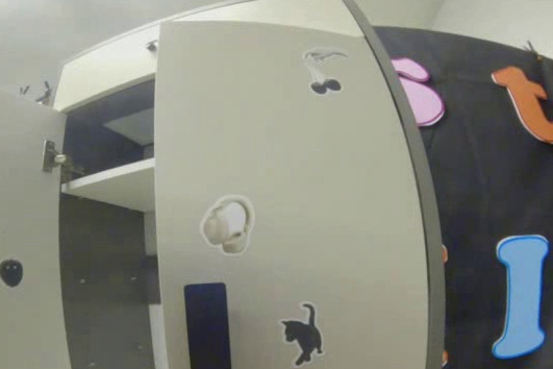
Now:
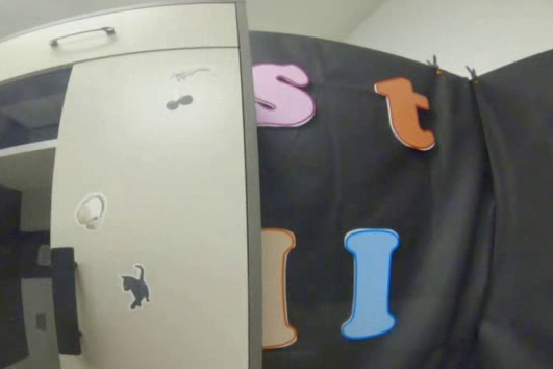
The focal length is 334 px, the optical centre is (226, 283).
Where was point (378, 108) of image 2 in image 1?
[503, 101]
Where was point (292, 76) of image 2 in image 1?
[410, 71]
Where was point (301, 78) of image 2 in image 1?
[420, 72]
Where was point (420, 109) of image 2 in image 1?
[539, 99]
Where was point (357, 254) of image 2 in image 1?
[510, 265]
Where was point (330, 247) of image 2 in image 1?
[483, 258]
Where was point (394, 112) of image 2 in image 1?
[518, 103]
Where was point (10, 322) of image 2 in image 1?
[139, 352]
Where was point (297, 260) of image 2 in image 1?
[451, 274]
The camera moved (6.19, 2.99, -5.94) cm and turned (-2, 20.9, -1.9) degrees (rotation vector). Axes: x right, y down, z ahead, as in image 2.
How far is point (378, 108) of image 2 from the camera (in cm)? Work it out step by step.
Match in image 1: (503, 101)
Lens distortion: too large to triangulate
Depth by eye ≈ 73.6 cm
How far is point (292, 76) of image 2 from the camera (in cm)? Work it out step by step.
Match in image 1: (410, 71)
Lens distortion: too large to triangulate
Depth by eye ≈ 73.4 cm
